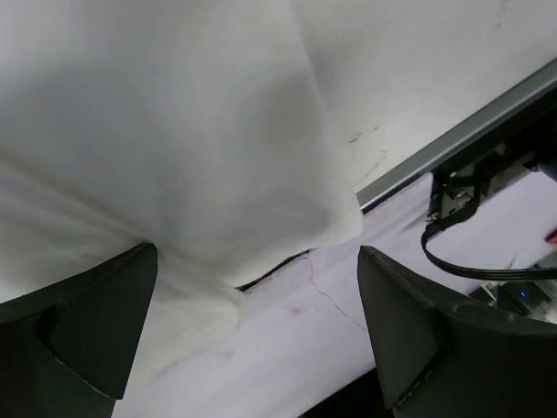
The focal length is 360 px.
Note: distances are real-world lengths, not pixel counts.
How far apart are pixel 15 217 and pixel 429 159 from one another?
0.196 metres

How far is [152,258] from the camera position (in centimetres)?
14.4

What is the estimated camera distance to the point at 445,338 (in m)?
0.075

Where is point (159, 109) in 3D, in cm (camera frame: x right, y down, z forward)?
(-3.6, -3.0, 10.8)

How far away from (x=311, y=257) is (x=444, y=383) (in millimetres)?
148

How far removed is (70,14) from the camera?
0.263ft

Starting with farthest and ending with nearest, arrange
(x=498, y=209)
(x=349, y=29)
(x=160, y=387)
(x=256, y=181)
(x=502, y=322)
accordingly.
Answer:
1. (x=498, y=209)
2. (x=160, y=387)
3. (x=256, y=181)
4. (x=349, y=29)
5. (x=502, y=322)

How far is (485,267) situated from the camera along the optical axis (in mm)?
533

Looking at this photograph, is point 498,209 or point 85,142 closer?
point 85,142

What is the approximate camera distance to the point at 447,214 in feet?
0.871

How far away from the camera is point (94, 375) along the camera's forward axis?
9.7 cm

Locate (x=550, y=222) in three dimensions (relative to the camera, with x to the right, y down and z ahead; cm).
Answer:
(38.5, 1.9, 51.6)

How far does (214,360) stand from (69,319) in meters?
0.208

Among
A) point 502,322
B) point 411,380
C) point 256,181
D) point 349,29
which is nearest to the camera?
point 502,322

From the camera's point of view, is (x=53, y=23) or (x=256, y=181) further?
(x=256, y=181)

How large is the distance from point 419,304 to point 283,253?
0.115 meters

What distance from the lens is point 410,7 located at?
12.6cm

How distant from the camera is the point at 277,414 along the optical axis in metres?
0.612

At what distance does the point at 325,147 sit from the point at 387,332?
81 millimetres

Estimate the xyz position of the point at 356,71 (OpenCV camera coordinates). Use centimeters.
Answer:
(2.9, -5.1, 13.5)

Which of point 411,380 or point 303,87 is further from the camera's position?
point 303,87

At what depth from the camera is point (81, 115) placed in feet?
0.321

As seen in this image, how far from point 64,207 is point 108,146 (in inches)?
1.08
